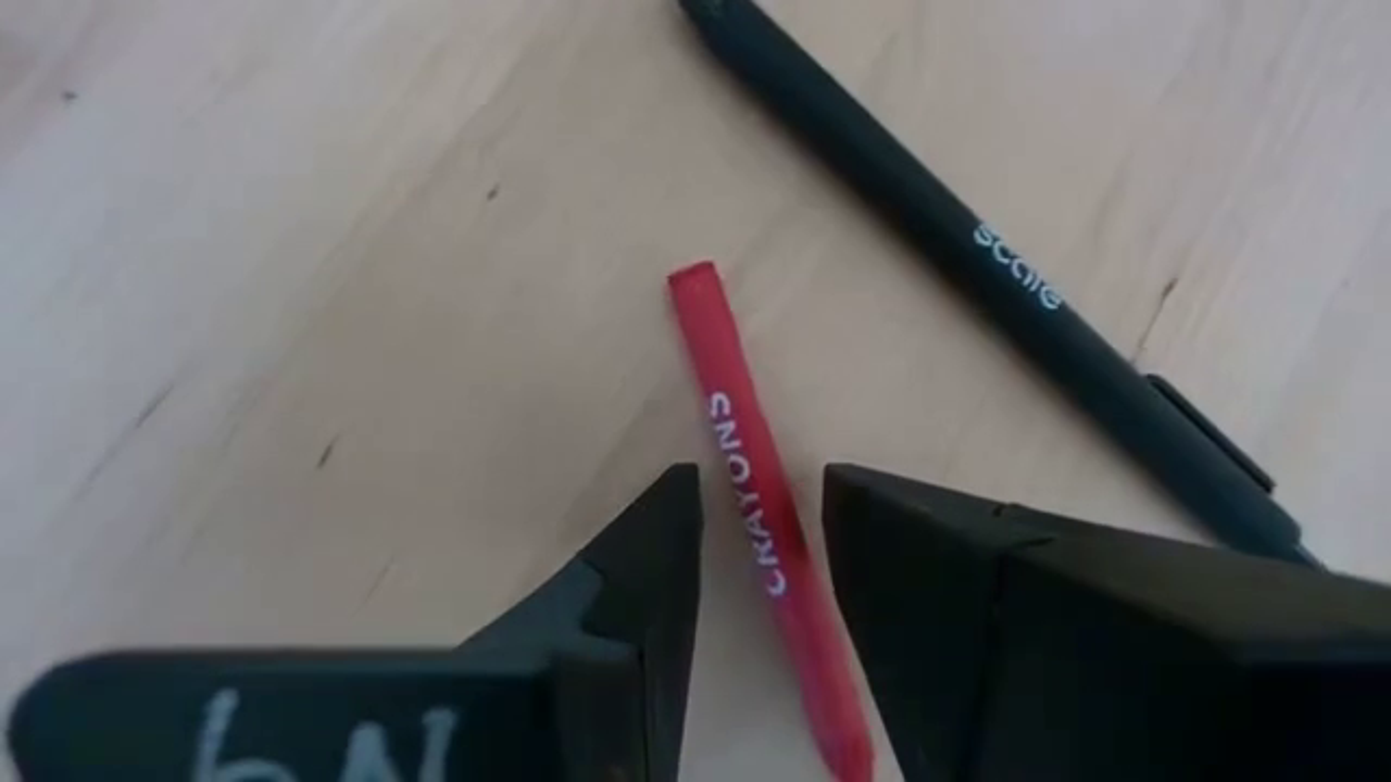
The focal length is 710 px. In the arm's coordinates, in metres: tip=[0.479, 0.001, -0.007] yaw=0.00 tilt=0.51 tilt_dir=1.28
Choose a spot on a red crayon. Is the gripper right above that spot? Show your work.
Red crayon: pixel (757, 505)
Going straight down, the gripper lands at: (760, 505)
Error right in the image ≈ -0.001 m
Error up in the image ≈ 0.001 m
Image right, in the arm's axes = (cos(yaw), sin(yaw)) = (cos(0.00), sin(0.00)) = (1.000, 0.000)
Image up, in the arm's axes = (-sin(yaw), cos(yaw)) = (0.000, 1.000)
Move = error right · image right + error up · image up = -0.001 · (1.000, 0.000) + 0.001 · (0.000, 1.000) = (-0.001, 0.001) m
New position = tip + move = (0.479, 0.001) + (-0.001, 0.001) = (0.478, 0.002) m
Distance to move = √((-0.001)² + 0.001²) = 0.001 m
Lined up (within 0.02 m)? 0.001 < 0.02, so yes
